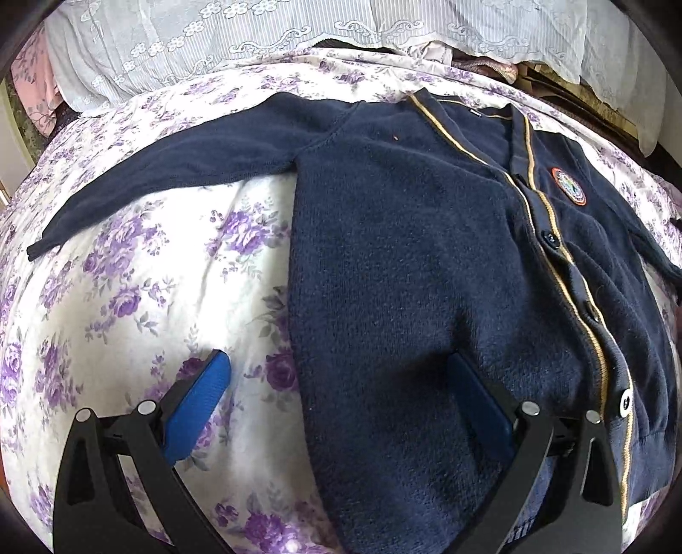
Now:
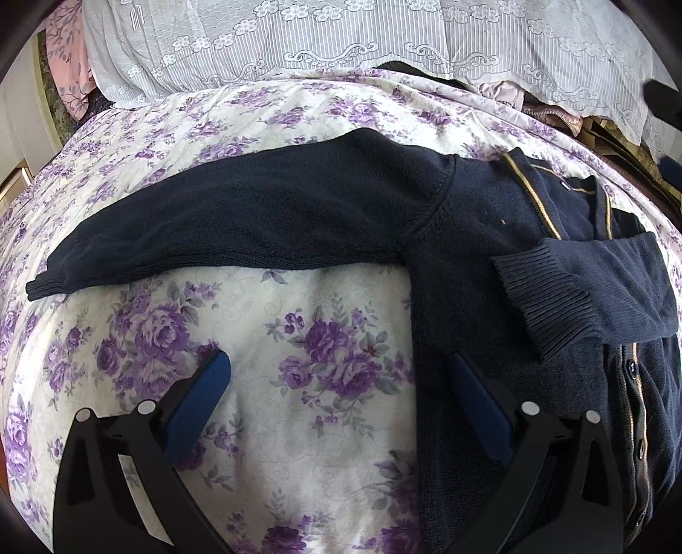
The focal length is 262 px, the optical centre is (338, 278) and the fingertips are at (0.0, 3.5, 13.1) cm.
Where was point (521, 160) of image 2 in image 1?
[424, 95]
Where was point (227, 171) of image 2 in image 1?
[178, 137]
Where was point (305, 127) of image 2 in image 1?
[239, 101]
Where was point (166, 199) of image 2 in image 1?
[134, 163]
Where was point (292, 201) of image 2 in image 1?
[221, 145]
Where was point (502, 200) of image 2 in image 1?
[397, 124]
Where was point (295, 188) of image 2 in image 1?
[224, 138]
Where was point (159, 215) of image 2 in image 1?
[129, 173]
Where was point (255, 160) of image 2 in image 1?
[198, 128]
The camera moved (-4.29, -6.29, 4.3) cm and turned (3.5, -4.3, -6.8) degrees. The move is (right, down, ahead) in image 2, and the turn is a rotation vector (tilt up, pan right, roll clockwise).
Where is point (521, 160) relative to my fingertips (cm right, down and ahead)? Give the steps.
Same point in image 1: (424, 95)
Lens distortion: too large to triangulate
Depth by eye ≈ 19.3 cm
Right of the camera ≈ 18.3 cm
Down from the camera ≈ -11.8 cm
From the fingertips = (right, down, depth) - fingertips = (18.3, -11.8, 19.3) - (0.0, 3.5, 13.1) = (18.3, -15.3, 6.2) cm
Between the fingers? no
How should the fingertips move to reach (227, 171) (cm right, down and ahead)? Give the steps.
Same point in image 1: (178, 137)
Lens distortion: too large to triangulate
Depth by eye ≈ 16.9 cm
Right of the camera ≈ -8.1 cm
Down from the camera ≈ -7.9 cm
From the fingertips = (right, down, depth) - fingertips = (-8.1, -7.9, 16.9) - (0.0, 3.5, 13.1) = (-8.1, -11.4, 3.8) cm
Between the fingers? no
